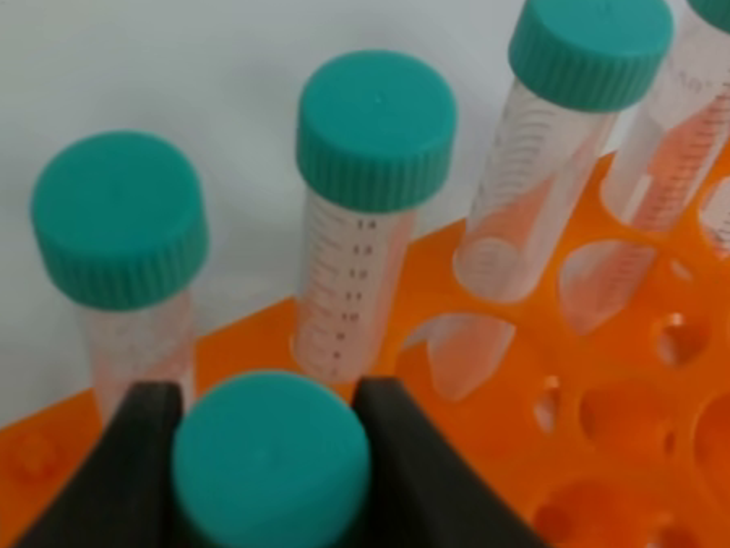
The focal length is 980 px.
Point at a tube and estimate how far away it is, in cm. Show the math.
Pixel: (268, 474)
Edge pixels: (172, 483), (370, 483)
Size in the image = 370 - 172 = 198 px
Physical size: about 1.9 cm
Depth = focal length * physical size / size in the image = 980 * 1.9 / 198 = 9.4 cm
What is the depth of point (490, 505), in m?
0.085
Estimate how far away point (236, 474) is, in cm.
9.6
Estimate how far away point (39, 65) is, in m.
0.351
